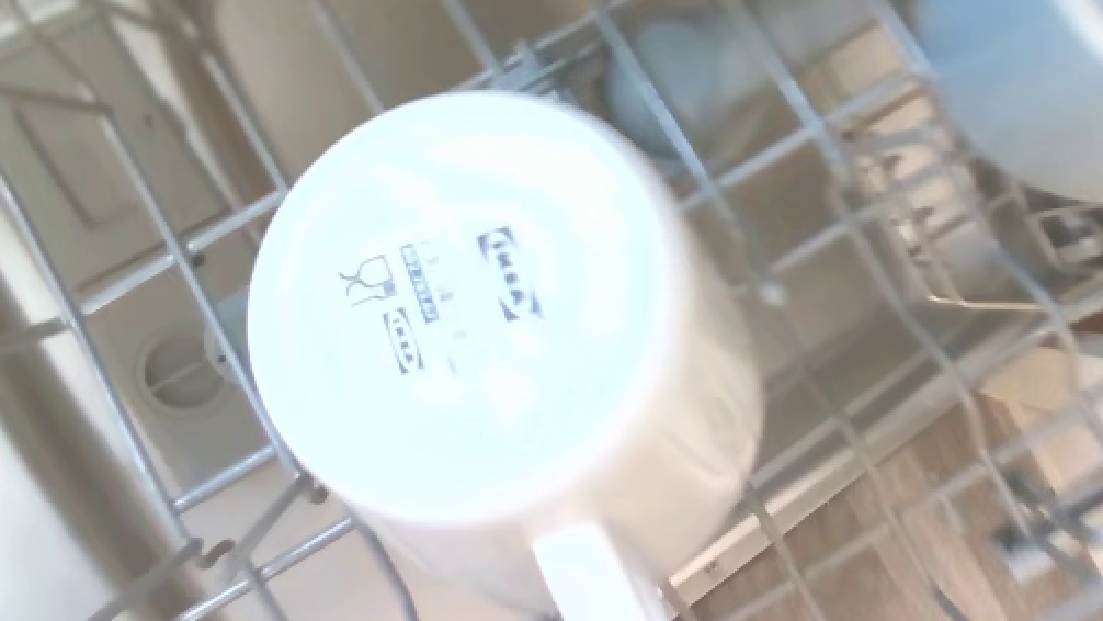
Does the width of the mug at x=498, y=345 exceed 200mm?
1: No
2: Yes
1
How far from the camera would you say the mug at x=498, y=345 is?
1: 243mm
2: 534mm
1
